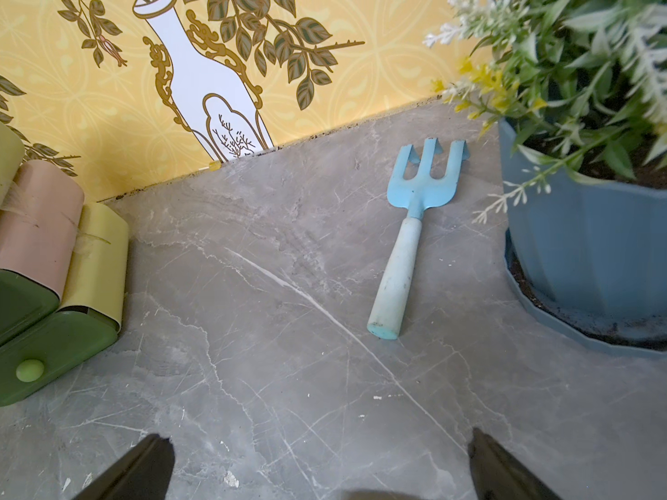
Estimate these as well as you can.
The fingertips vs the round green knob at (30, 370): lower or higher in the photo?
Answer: In the photo, the fingertips appear lower than the round green knob at (30, 370).
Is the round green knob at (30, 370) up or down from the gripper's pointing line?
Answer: Shift down.
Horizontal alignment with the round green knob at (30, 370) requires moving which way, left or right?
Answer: The round green knob at (30, 370)? left.
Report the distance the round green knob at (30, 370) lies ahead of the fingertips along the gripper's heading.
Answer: Looks like 8.2 in.
